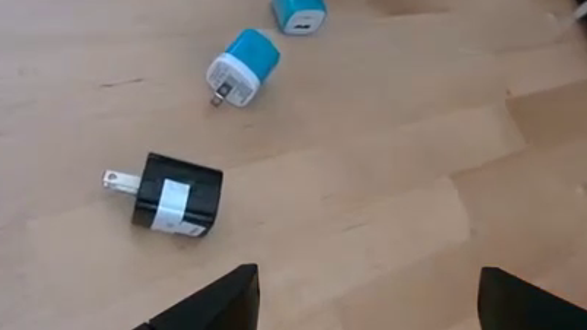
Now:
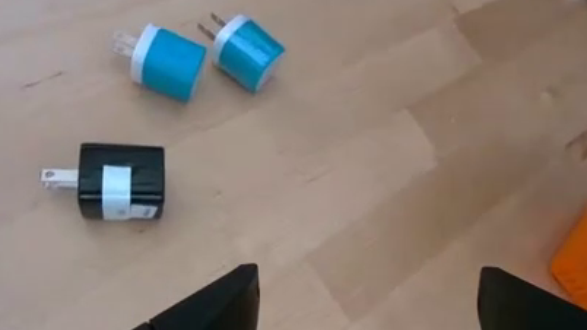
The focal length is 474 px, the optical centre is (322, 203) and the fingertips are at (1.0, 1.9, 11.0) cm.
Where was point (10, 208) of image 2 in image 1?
[66, 200]
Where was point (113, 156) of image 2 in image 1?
[175, 172]
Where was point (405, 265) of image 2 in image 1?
[425, 329]
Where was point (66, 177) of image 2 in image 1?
[127, 182]
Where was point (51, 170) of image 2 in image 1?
[115, 172]
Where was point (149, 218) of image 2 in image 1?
[193, 236]
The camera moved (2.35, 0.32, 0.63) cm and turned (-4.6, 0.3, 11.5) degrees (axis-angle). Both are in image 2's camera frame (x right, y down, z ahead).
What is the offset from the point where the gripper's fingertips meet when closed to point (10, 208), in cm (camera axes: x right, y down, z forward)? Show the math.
Match in image 1: (66, 200)
Lens distortion: small
Corrected for the turn = (66, 200) rotated by (4.6, -0.3, -11.5) degrees = (64, 214)
Shift in x = 64 - 10 = 54 px
Pixels from centre = 64 - 322 = -258 px
Depth = (focal length * move right - pixels from centre * move ahead) / shift = (474 * 2.35 - (-258) * 0.63) / 54 = (1113.9 - (-162.54)) / 54 = 1276.44 / 54 = 23.6 cm
Right of the camera = (x - centre x) * depth / focal length = (10 - 322) * 23.6 / 474 = -15.5 cm
Down from the camera = (y - centre y) * depth / focal length = (208 - 203) * 23.6 / 474 = 0.2 cm
From the fingertips = (right, down, depth) - fingertips = (-15.5, 0.2, 23.6) - (1.0, 1.9, 11.0) = (-16.5, -1.7, 12.6) cm
If I closed now, would that point be between the fingertips? no
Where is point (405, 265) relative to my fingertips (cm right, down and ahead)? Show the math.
Match in image 1: (425, 329)
Lens distortion: small
Corrected for the turn = (425, 329) rotated by (4.6, -0.3, -11.5) degrees = (440, 267)
Shift in x = 440 - 405 = 35 px
Pixels from centre = 440 - 322 = 118 px
Depth = (focal length * move right - pixels from centre * move ahead) / shift = (474 * 2.35 - 118 * 0.63) / 35 = (1113.9 - 74.34) / 35 = 1039.56 / 35 = 29.7 cm
Right of the camera = (x - centre x) * depth / focal length = (405 - 322) * 29.7 / 474 = 5.2 cm
Down from the camera = (y - centre y) * depth / focal length = (265 - 203) * 29.7 / 474 = 3.9 cm
From the fingertips = (right, down, depth) - fingertips = (5.2, 3.9, 29.7) - (1.0, 1.9, 11.0) = (4.2, 2.0, 18.7) cm
If I closed now, would that point be between the fingertips? no
